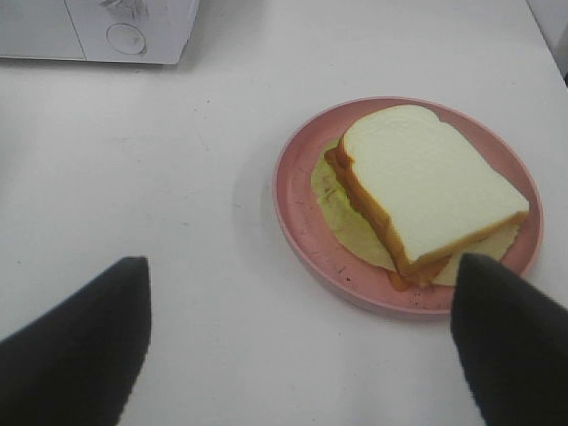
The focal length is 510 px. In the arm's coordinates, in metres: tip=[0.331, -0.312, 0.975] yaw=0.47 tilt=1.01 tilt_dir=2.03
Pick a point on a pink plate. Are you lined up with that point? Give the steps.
Pink plate: at (301, 223)
Where the gripper would land if lowered vertically: below the picture
Offset right in the picture ≈ 0.010 m
Offset up in the picture ≈ 0.154 m
Picture right, in the arm's axes = (cos(yaw), sin(yaw)) = (cos(0.47), sin(0.47)) = (0.892, 0.453)
Picture up, in the arm's axes = (-sin(yaw), cos(yaw)) = (-0.453, 0.892)
Move = offset right × picture right + offset up × picture up = 0.010 × (0.892, 0.453) + 0.154 × (-0.453, 0.892) = (-0.061, 0.142) m
Target = tip + move = (0.331, -0.312) + (-0.061, 0.142) = (0.270, -0.170) m
Length of the move = √((-0.061)² + 0.142²) = 0.155 m
Lined up (within 0.02 m)? 0.155 ≥ 0.02, so no
